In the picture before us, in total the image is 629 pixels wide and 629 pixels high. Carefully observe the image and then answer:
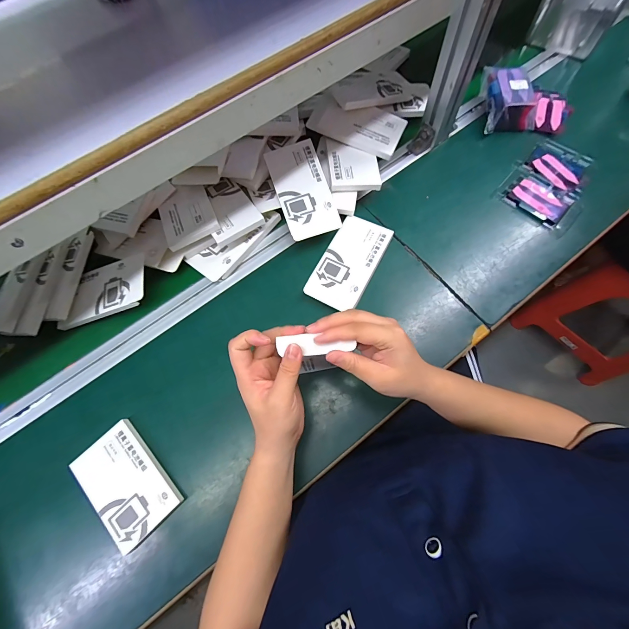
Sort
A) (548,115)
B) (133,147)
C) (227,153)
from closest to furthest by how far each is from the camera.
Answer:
(133,147)
(227,153)
(548,115)

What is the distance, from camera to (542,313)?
99.8cm

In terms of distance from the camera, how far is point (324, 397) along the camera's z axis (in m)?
0.405

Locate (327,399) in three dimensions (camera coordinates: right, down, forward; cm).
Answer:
(1.9, 11.8, 40.4)

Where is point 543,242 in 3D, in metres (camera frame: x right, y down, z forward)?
(0.365, -0.114, 0.461)

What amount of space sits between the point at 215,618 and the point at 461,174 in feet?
2.270

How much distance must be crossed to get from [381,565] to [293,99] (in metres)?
0.443

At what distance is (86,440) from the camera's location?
387 millimetres

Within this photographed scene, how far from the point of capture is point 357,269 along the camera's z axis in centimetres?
45.2

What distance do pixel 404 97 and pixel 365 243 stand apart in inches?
11.55

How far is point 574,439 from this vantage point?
299 mm

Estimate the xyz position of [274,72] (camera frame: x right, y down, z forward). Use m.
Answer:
(-0.040, -0.248, 0.305)

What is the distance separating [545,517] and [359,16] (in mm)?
476

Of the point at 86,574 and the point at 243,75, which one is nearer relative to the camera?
the point at 243,75

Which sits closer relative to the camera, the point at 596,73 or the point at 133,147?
the point at 133,147

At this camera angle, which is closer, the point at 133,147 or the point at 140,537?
the point at 133,147

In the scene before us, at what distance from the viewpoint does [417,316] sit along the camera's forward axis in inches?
17.21

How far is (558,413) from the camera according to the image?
1.071 ft

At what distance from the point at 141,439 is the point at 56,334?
0.710ft

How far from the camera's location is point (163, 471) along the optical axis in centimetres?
37.9

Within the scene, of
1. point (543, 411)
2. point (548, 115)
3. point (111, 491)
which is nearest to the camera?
point (543, 411)

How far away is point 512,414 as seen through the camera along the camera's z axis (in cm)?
32.1

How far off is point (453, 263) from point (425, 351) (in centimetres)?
15.2
